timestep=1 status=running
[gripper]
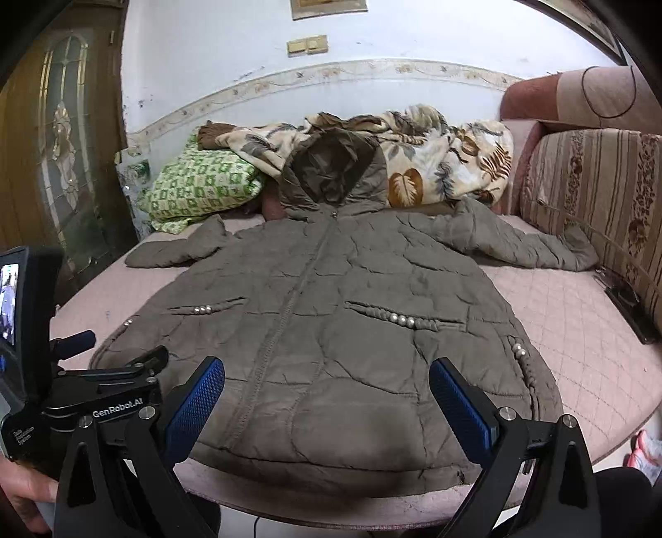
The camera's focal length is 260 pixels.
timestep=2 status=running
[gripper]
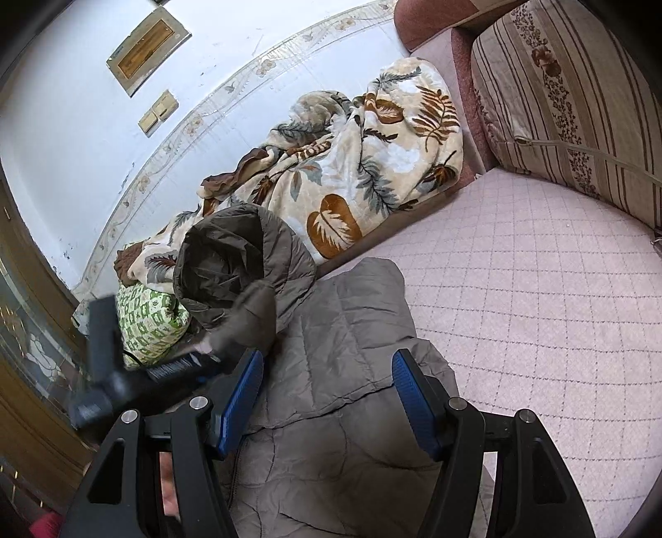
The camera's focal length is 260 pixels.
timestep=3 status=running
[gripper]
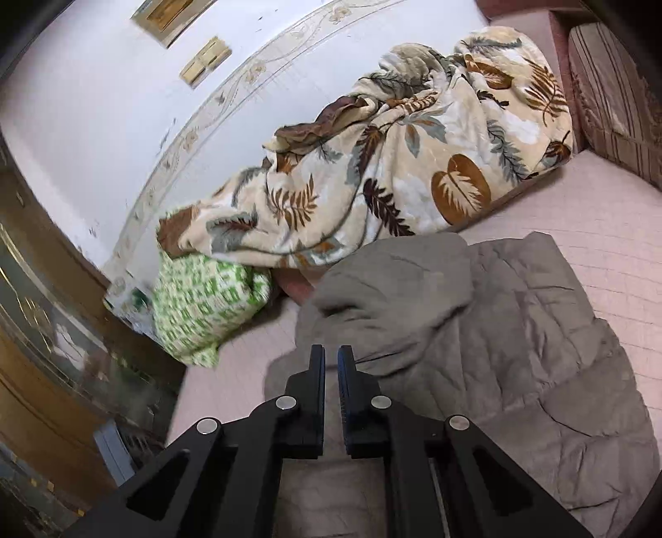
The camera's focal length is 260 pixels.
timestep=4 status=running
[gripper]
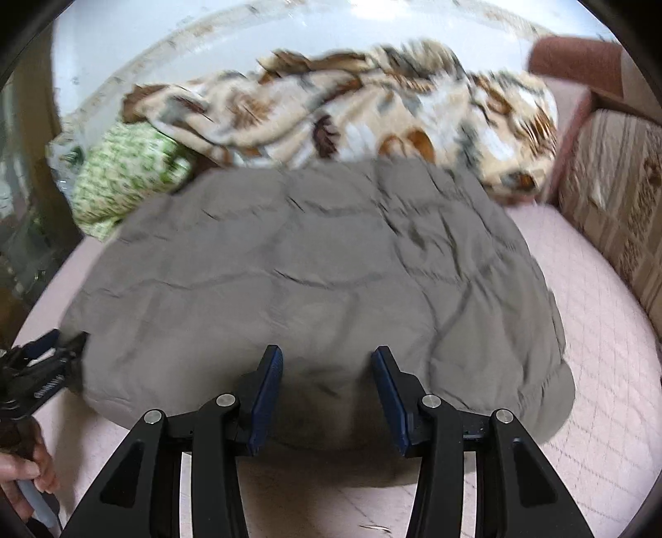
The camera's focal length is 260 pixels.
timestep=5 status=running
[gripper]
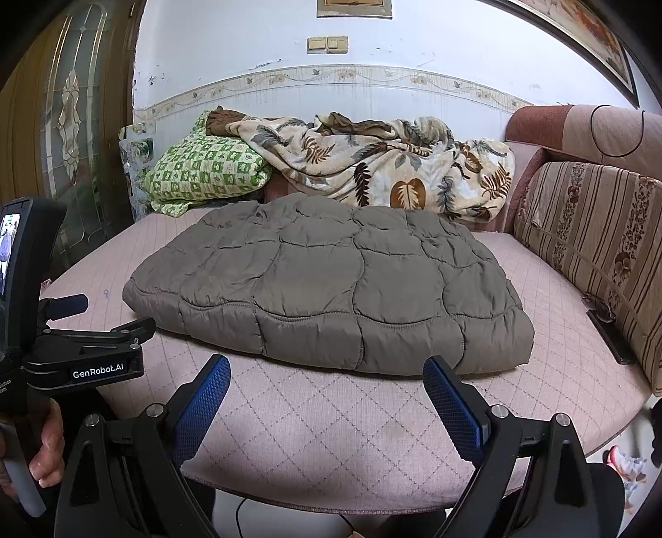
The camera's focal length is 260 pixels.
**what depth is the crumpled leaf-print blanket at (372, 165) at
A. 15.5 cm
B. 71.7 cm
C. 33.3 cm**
B

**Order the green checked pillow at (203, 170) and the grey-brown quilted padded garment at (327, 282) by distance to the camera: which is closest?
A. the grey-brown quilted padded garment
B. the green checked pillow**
A

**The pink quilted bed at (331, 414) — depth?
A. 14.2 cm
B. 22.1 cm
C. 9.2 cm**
B

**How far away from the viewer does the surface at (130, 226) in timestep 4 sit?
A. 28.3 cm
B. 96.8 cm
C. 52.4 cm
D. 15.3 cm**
A

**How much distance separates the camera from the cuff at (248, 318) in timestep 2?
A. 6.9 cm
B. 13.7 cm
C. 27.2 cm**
C

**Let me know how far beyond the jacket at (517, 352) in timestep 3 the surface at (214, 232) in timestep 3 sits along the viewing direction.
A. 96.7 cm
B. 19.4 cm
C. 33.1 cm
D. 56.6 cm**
C

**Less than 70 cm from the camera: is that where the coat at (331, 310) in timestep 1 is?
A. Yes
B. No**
A

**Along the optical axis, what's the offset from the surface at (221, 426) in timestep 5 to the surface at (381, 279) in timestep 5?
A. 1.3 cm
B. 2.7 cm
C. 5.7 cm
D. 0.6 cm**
C

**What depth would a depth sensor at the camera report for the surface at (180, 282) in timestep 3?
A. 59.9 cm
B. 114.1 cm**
A

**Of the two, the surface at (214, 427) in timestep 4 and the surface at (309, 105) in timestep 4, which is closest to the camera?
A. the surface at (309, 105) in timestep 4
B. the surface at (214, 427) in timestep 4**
B

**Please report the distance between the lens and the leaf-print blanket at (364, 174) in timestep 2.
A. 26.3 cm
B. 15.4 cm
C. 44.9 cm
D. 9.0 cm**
C

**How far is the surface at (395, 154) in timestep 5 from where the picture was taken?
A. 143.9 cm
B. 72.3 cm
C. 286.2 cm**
B

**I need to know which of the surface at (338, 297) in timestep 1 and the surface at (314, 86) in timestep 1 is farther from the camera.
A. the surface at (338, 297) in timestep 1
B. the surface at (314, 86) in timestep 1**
B

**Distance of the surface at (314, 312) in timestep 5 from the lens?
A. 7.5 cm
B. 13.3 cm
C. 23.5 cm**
C

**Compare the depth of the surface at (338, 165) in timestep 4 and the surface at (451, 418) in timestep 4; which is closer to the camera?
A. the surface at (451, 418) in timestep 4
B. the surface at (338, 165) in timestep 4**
A

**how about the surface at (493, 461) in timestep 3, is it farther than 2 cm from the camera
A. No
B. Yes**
B

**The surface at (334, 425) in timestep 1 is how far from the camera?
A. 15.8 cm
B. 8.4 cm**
A

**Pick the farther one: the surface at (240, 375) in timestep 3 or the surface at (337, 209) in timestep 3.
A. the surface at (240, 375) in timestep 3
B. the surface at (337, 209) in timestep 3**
A

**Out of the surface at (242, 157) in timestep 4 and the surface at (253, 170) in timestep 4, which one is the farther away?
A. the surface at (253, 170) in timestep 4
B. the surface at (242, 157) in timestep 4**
B

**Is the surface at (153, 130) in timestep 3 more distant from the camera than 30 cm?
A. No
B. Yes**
B

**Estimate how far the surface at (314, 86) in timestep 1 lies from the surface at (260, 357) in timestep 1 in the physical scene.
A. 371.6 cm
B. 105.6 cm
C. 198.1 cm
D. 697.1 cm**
B

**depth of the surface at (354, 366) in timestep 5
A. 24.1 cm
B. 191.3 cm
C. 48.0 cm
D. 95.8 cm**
A

